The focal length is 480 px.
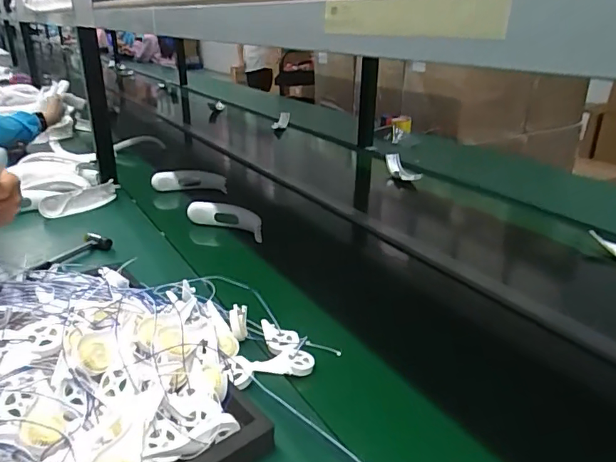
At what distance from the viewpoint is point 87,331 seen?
0.54 m

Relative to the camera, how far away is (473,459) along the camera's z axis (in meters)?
0.50

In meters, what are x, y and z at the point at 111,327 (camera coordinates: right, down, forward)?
(-0.228, 0.112, 0.556)

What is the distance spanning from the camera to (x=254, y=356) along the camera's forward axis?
0.64 meters

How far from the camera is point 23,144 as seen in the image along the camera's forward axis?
1658mm

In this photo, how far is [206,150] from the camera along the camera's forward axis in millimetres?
1848

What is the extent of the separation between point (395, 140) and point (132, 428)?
4.897 ft

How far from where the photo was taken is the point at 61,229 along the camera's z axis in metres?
1.05

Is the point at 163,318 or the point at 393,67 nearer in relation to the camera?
the point at 163,318

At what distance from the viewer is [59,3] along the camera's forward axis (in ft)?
5.39

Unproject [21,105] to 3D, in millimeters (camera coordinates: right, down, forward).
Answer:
(-1103, -484, 1845)

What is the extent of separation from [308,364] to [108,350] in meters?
0.25

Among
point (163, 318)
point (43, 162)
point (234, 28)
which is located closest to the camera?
point (234, 28)

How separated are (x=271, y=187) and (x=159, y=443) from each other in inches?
46.78

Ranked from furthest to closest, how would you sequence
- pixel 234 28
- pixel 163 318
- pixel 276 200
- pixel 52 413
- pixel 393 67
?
pixel 393 67 > pixel 276 200 > pixel 163 318 > pixel 234 28 > pixel 52 413

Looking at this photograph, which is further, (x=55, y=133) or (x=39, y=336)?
(x=55, y=133)

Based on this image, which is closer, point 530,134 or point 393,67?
point 393,67

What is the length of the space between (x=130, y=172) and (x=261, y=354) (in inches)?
46.98

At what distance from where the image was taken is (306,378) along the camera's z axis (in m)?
0.64

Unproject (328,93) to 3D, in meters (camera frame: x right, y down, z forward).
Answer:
(0.121, -0.819, 2.851)

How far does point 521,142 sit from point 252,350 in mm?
2049

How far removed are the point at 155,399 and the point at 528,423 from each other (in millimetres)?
1255

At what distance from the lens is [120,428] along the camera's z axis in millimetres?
453
